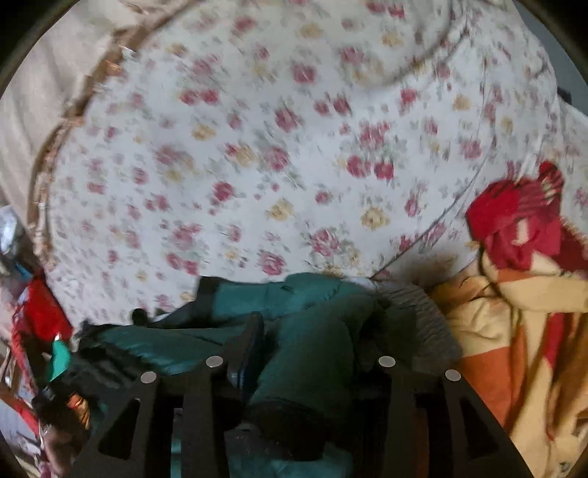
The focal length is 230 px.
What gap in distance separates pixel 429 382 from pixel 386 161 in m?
0.21

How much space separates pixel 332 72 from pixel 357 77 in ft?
0.10

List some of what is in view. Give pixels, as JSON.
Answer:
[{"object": "jacket", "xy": [294, 298]}, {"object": "blanket", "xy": [515, 349]}, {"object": "beige cover", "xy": [33, 103]}]

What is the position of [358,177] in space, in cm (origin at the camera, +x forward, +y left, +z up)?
(21.6, -6.4, 8.6)

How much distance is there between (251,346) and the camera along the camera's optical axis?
0.08 metres

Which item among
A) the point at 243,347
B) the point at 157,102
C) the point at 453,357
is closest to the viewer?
the point at 243,347

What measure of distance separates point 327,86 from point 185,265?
288 millimetres

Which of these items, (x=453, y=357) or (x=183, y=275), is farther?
(x=183, y=275)

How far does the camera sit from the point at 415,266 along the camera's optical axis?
216 millimetres

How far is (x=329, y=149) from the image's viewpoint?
0.23 metres

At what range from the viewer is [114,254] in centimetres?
31.2

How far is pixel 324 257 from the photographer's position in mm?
235

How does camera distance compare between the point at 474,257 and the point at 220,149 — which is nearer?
the point at 474,257

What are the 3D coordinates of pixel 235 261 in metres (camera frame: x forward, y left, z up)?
(0.260, 0.071, -0.001)

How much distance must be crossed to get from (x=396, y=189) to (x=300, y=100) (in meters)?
0.15

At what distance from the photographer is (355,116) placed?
0.713ft

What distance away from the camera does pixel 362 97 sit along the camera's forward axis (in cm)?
20.9

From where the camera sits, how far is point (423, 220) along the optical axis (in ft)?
0.66
